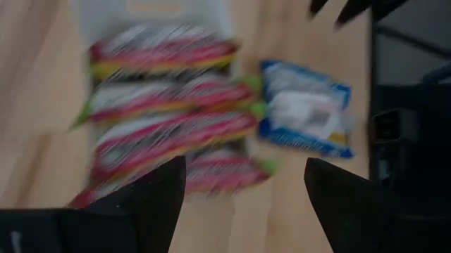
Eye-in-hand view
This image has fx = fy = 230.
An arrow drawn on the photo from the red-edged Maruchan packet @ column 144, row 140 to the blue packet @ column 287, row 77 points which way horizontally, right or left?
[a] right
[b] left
a
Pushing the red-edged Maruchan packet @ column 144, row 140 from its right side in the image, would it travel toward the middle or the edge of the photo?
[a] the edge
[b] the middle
a
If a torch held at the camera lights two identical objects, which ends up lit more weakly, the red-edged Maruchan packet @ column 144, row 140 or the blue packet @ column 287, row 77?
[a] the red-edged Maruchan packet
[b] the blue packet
b
